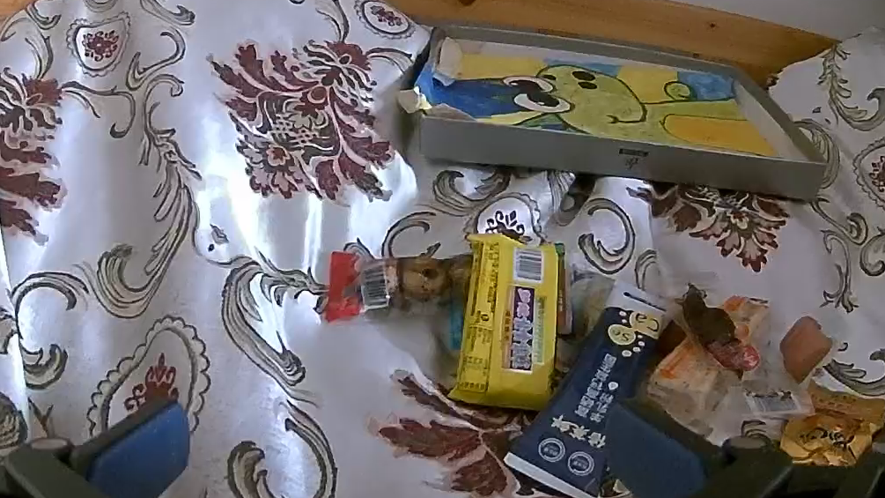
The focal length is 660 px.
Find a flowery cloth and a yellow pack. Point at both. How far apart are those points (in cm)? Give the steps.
Flowery cloth: at (72, 225), depth ≈ 33.7 cm
Yellow pack: at (512, 301), depth ≈ 35.7 cm
Offset across the image ≈ 25.1 cm
Depth offset = 35.7 - 33.7 = 2.0 cm
Distance = sqrt(offset across the image^2 + depth offset^2) = sqrt(25.1^2 + 2.0^2) = 25.2 cm
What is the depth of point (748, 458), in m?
0.085
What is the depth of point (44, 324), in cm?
27.4
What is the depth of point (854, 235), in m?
0.452
